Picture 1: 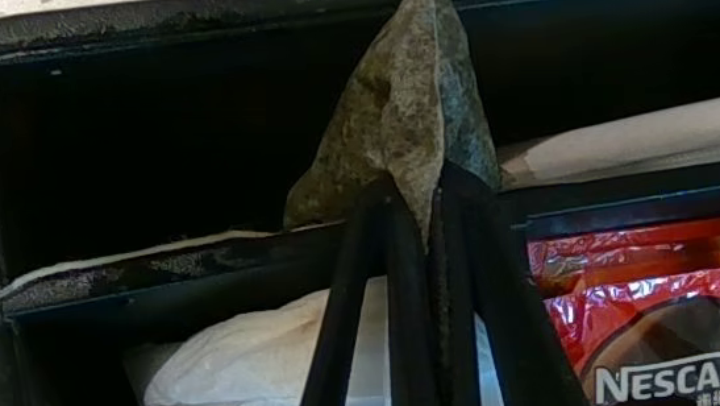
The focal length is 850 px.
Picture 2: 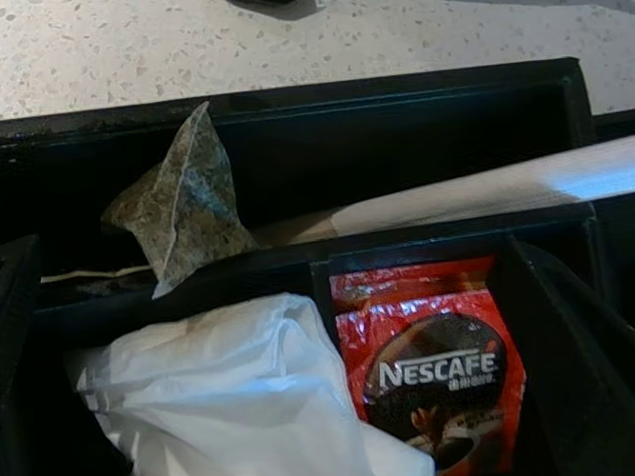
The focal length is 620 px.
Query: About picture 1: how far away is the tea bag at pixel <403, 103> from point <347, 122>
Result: 0.6in
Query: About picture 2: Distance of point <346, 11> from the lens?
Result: 11.5in
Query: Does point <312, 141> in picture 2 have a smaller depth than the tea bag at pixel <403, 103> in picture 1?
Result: No
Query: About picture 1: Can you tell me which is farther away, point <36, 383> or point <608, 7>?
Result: Point <608, 7>
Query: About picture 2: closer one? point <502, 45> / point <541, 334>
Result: Point <541, 334>
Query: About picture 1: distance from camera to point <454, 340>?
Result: 3.8in
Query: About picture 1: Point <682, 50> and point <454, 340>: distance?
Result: 3.8in
